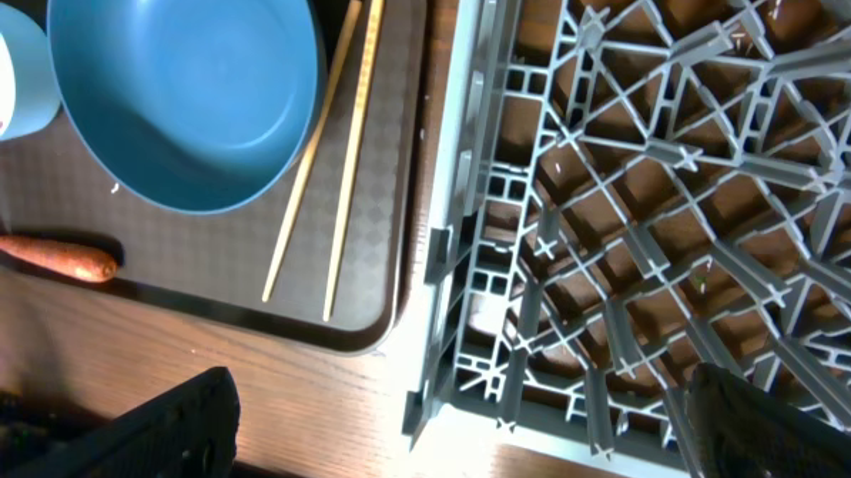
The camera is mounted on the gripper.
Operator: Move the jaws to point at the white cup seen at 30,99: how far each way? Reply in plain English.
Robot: Go 12.5 in to the left and 0.8 in up.
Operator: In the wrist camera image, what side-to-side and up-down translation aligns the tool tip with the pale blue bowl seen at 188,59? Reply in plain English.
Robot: Adjust 7.8 in to the left and 1.9 in up.
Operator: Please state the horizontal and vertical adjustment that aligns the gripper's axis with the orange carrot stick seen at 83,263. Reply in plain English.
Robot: To center the orange carrot stick seen at 83,263 on the tool axis, the gripper moves 12.4 in to the left and 4.4 in down.
